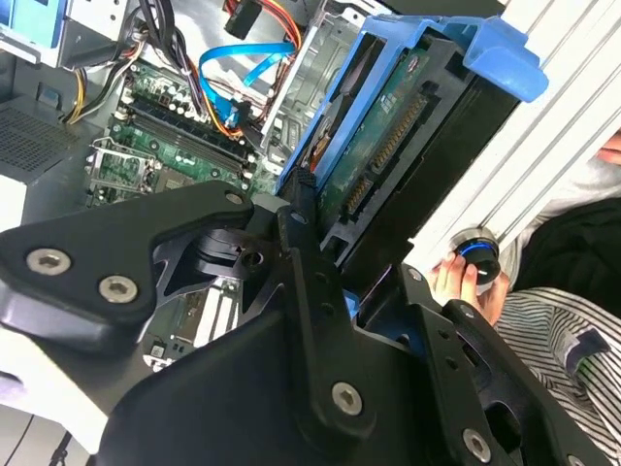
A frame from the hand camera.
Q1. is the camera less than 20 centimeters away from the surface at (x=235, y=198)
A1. yes

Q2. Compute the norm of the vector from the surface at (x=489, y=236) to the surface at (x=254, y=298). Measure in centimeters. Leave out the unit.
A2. 49.9

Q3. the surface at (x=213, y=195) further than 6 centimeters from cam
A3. yes

